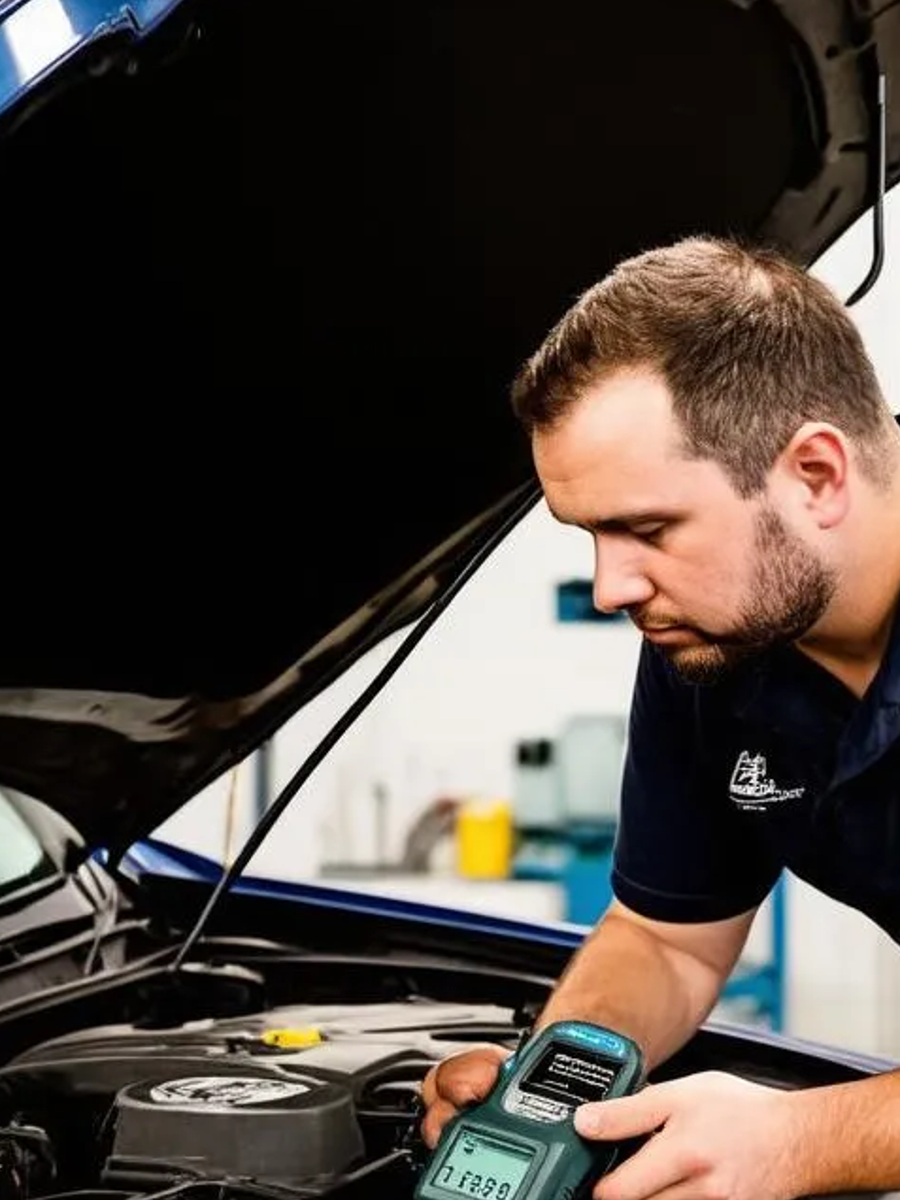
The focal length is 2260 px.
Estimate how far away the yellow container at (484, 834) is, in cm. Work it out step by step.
Endpoints: (483, 799), (483, 880)
Actual size ≈ 19.3 cm
Apparent size = 880 - 799 = 81 px
Depth = focal length × actual size / apparent size = 2260 × 19.3 / 81 = 538.5 cm
